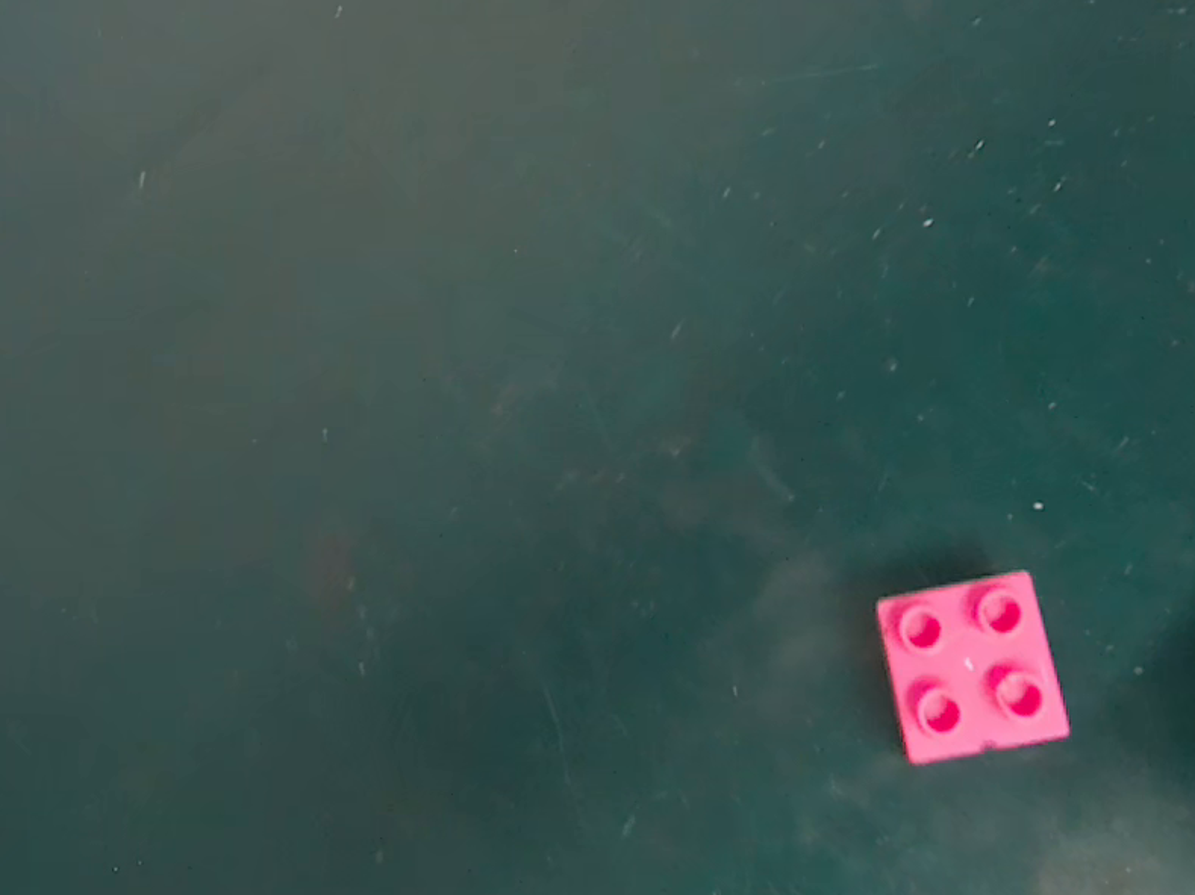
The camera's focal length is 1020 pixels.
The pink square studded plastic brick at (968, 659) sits 20.5 cm from the camera.
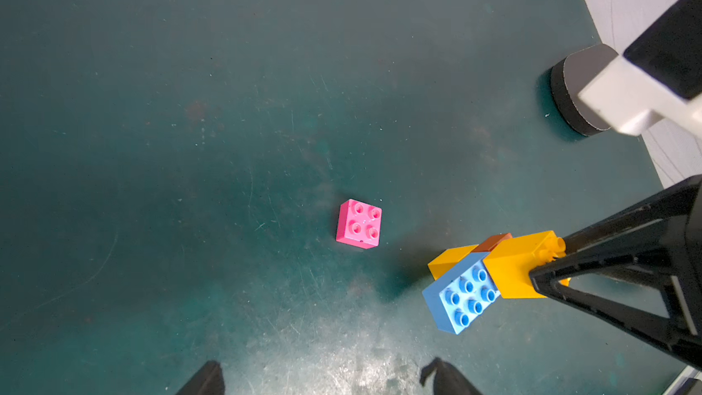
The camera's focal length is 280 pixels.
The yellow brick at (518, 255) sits 19.1 cm from the camera.
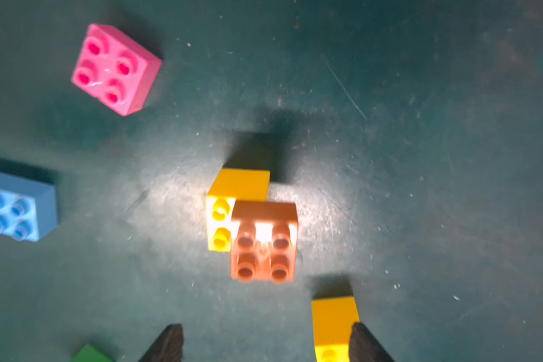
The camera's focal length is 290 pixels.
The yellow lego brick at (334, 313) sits 20.5 cm from the camera.
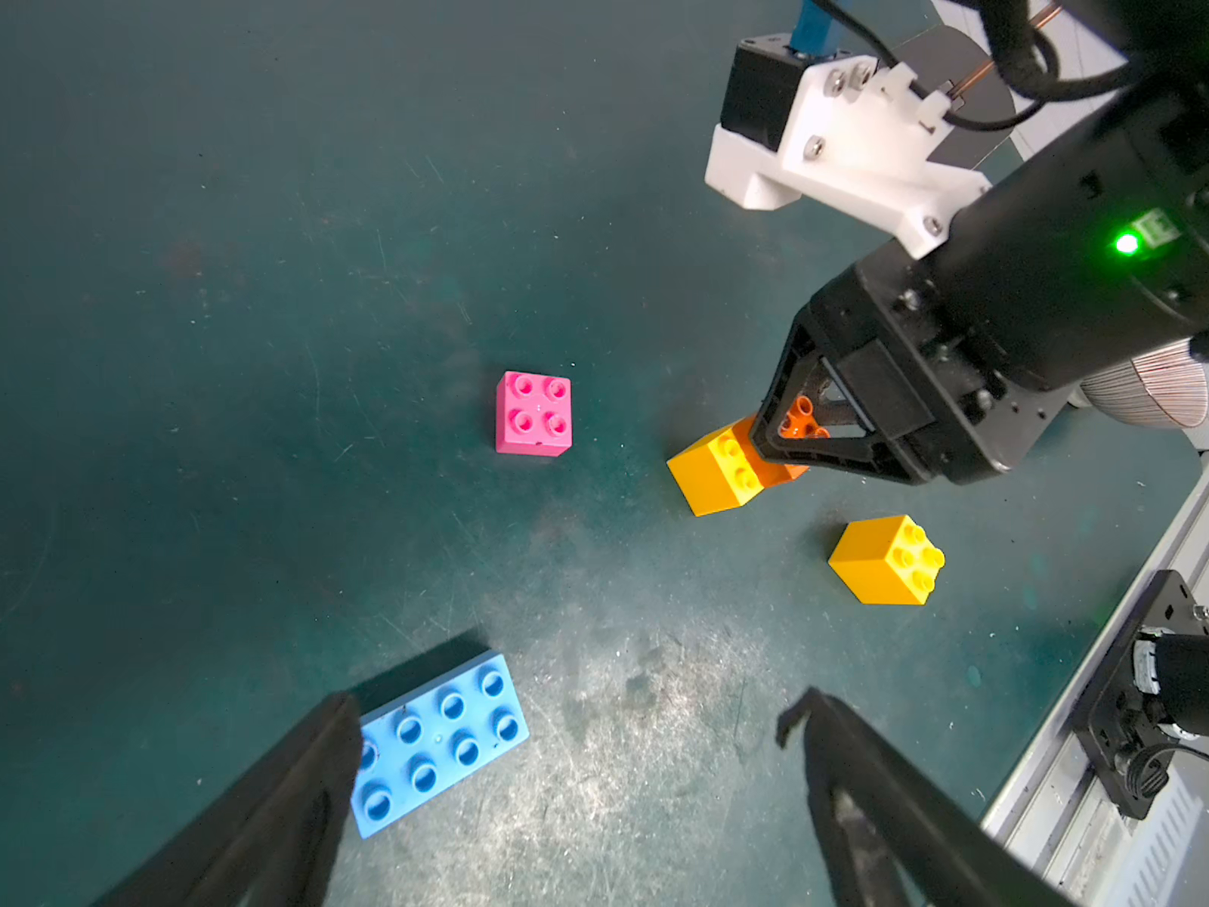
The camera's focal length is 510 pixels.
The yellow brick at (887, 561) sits 25.8 cm from the camera.
